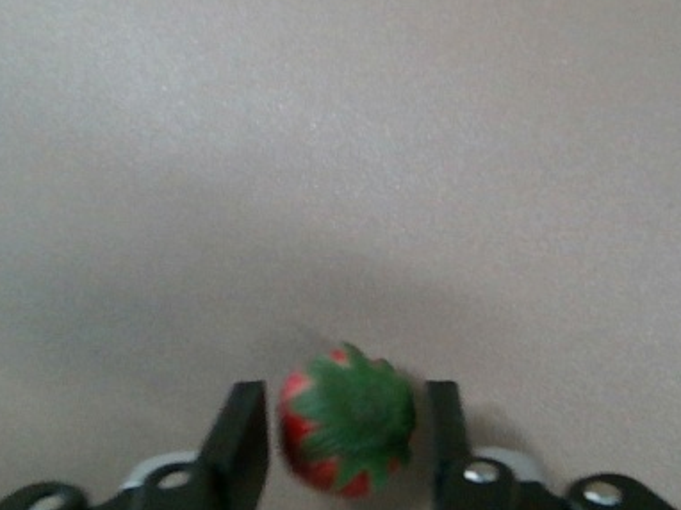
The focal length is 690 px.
[request] So how far away from us is the small red strawberry in this picture?
[reply] 0.146 m.
[request] What gripper opening do I need for the small red strawberry?
[reply] 0.030 m.
